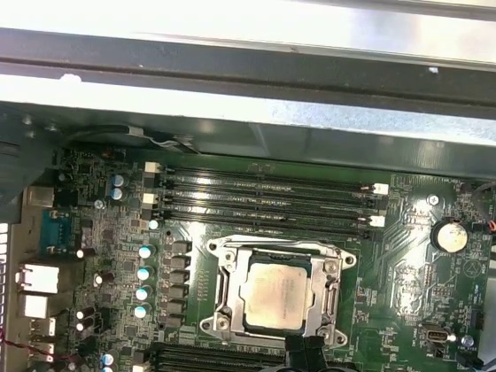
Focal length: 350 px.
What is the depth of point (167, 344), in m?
0.246
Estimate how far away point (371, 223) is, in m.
0.224
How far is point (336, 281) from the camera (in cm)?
23.7
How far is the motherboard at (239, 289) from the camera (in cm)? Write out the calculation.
True size ≈ 28.4 cm
Edge pixels: (75, 285), (483, 295)
Apparent size = √((483 − 75)² + (295 − 285)²) = 408 px
Depth = focal length × true size ÷ apparent size = 350 × 28.4 ÷ 408 = 24.4 cm
